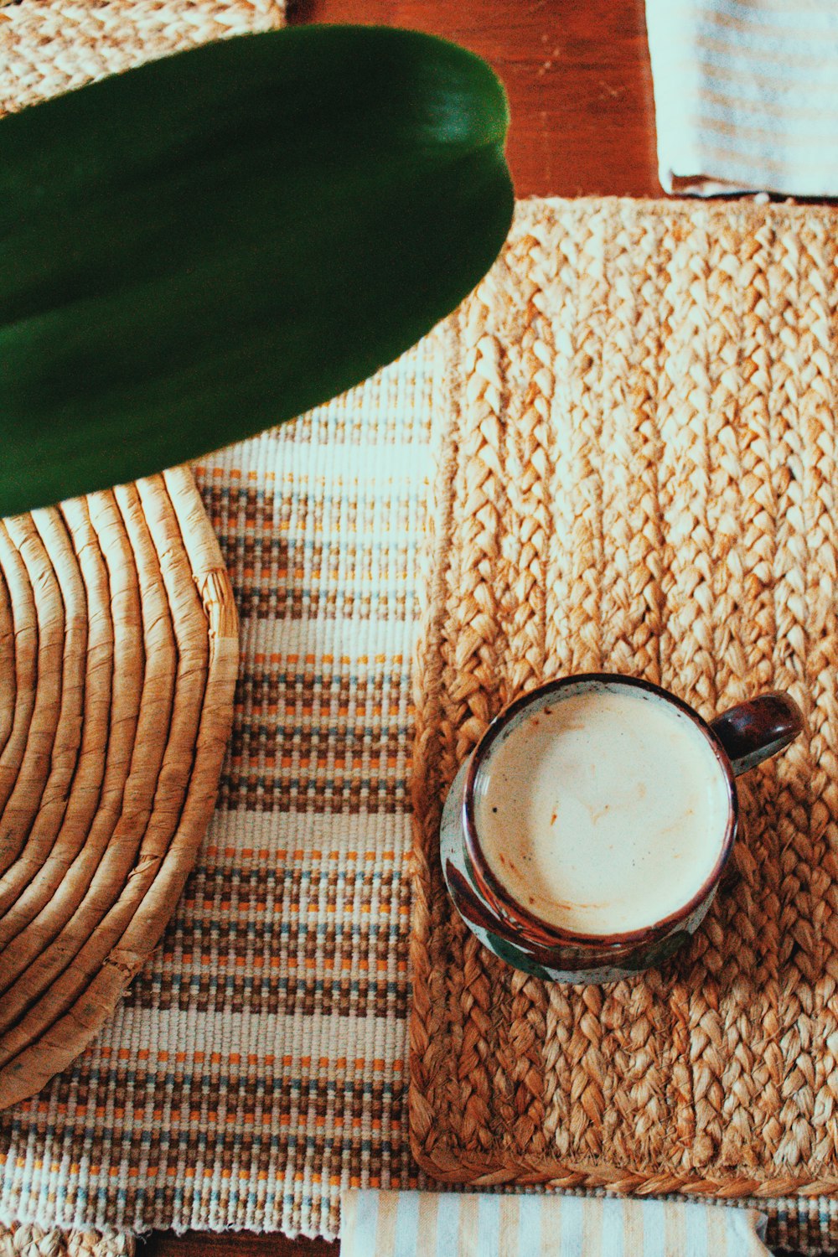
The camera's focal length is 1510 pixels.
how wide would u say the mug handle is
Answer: Maybe 0.019 m.
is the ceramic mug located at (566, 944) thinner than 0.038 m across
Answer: no
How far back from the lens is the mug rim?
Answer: The mug rim sits about 0.458 m away.
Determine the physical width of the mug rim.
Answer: My estimate is 0.087 m.
